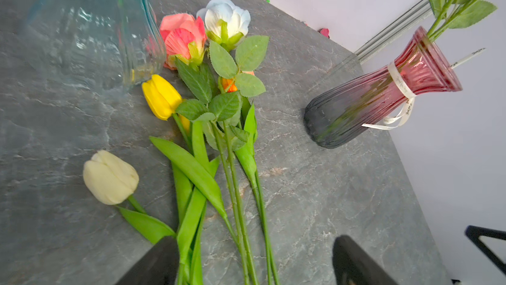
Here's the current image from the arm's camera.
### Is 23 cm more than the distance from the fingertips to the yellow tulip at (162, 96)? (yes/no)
yes

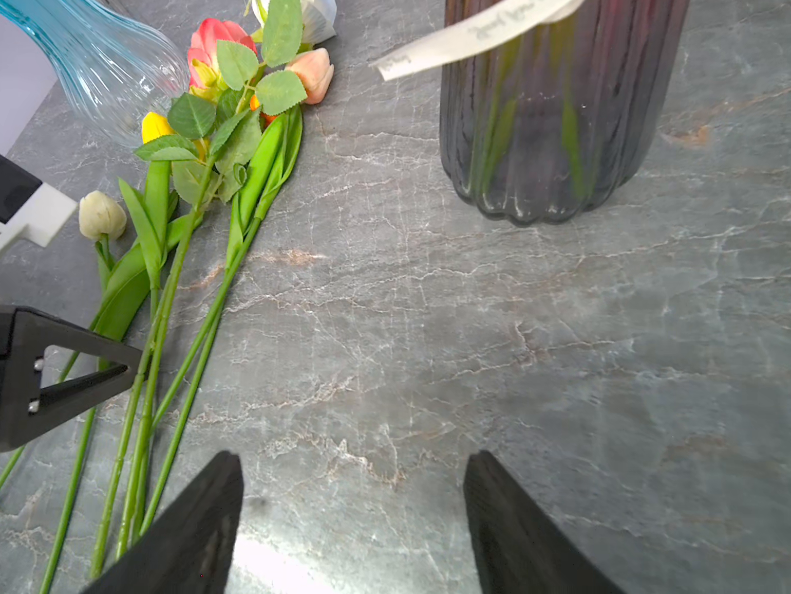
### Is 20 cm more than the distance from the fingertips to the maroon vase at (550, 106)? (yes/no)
yes

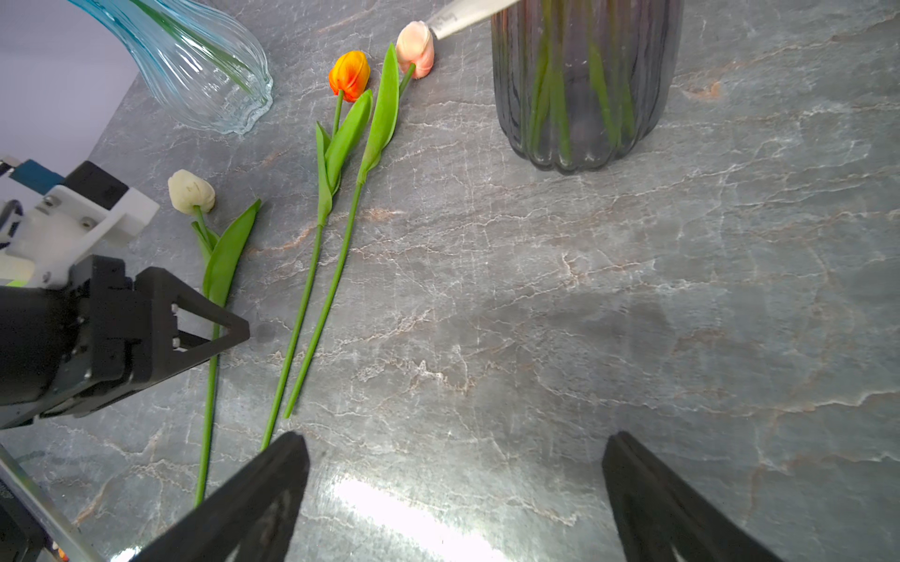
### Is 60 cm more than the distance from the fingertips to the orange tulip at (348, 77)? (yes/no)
yes

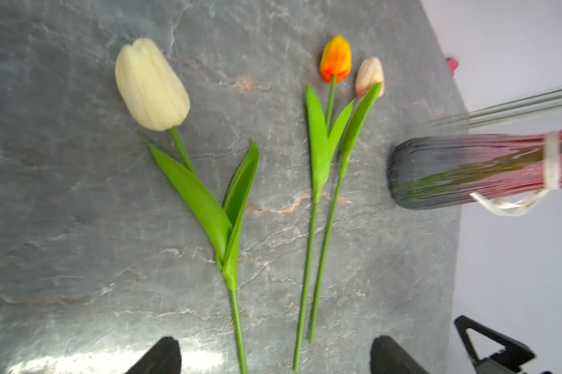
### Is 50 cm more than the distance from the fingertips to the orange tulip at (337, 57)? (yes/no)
yes

